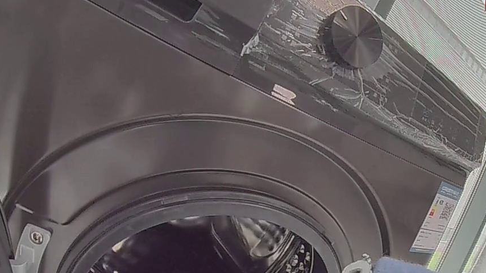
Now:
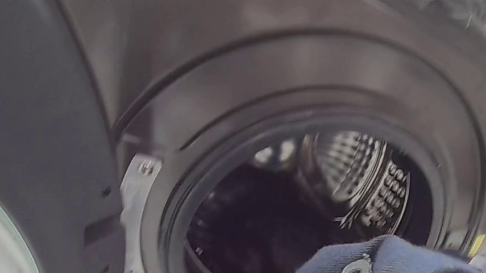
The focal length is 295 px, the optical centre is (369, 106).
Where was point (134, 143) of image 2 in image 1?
[27, 212]
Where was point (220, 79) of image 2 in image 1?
[100, 160]
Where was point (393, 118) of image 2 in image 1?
[279, 199]
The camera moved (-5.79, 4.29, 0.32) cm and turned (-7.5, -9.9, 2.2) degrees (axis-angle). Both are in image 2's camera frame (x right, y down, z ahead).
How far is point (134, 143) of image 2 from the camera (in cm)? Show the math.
Same point in image 1: (27, 212)
Lens distortion: too large to triangulate
Depth: about 18.5 cm
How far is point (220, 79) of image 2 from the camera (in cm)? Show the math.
Same point in image 1: (100, 160)
Lens distortion: too large to triangulate
Depth: about 20.5 cm
